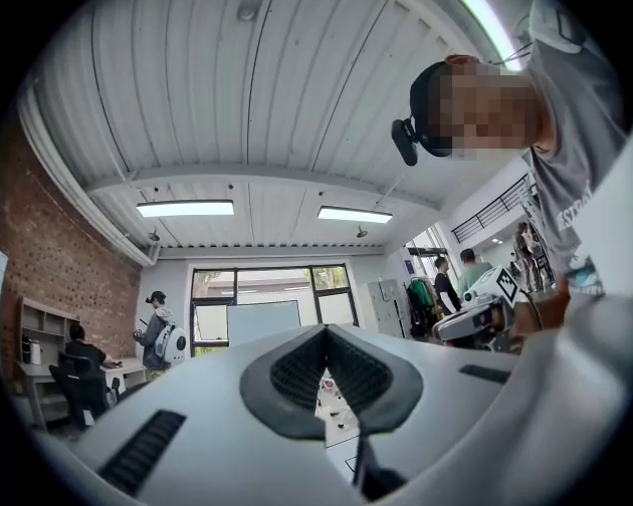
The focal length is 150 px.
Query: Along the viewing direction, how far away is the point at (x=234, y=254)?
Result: Roughly 2.61 m.
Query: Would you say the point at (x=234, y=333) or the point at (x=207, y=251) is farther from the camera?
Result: The point at (x=207, y=251).
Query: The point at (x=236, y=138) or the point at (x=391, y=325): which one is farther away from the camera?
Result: The point at (x=391, y=325).
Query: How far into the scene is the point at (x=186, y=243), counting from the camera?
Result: Roughly 2.24 m.
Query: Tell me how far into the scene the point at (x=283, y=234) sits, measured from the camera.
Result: Roughly 2.60 m.
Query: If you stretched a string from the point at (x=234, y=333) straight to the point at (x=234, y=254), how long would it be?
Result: Roughly 1.39 m.
